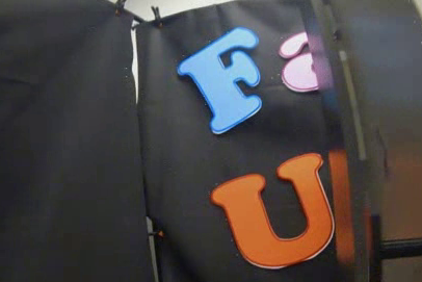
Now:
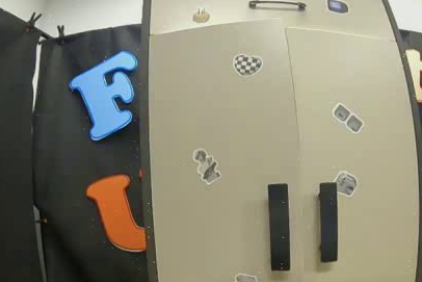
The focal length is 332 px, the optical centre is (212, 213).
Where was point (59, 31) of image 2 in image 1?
[154, 13]
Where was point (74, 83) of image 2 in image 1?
[182, 68]
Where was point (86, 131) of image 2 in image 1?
[205, 124]
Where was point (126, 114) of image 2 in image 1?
[254, 100]
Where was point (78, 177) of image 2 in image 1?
[200, 179]
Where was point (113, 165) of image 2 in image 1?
[245, 163]
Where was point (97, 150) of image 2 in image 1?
[221, 145]
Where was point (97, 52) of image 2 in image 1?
[205, 32]
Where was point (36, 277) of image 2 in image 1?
out of view
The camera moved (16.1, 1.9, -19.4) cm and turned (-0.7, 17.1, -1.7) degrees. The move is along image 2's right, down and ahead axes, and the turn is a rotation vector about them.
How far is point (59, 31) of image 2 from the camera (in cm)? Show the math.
Match in image 1: (154, 13)
Lens distortion: too large to triangulate
Estimated depth ≈ 102.0 cm
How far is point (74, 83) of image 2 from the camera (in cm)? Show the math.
Match in image 1: (182, 68)
Lens distortion: too large to triangulate
Estimated depth ≈ 105.0 cm
